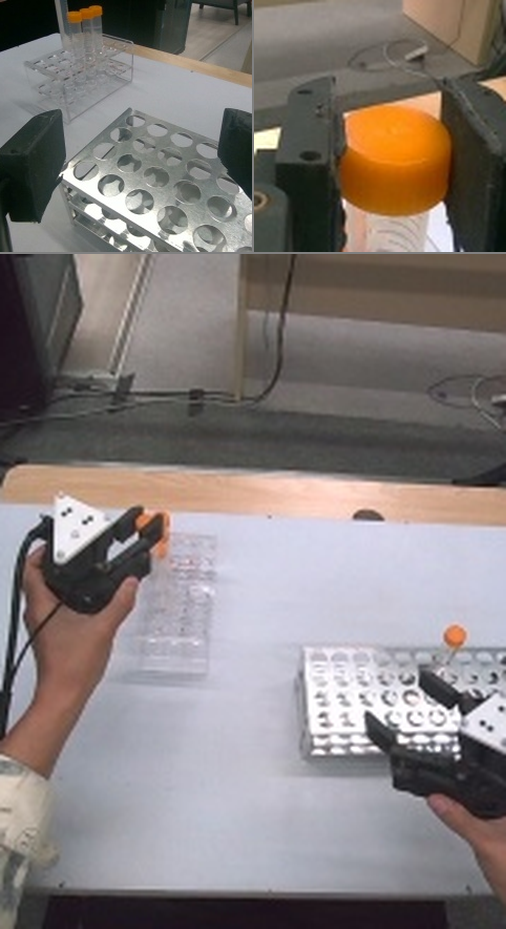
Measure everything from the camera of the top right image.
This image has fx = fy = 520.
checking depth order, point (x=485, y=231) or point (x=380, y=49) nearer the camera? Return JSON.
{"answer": "point (x=485, y=231)"}

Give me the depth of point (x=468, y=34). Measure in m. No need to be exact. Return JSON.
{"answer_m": 2.0}

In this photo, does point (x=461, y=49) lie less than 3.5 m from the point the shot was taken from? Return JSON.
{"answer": true}

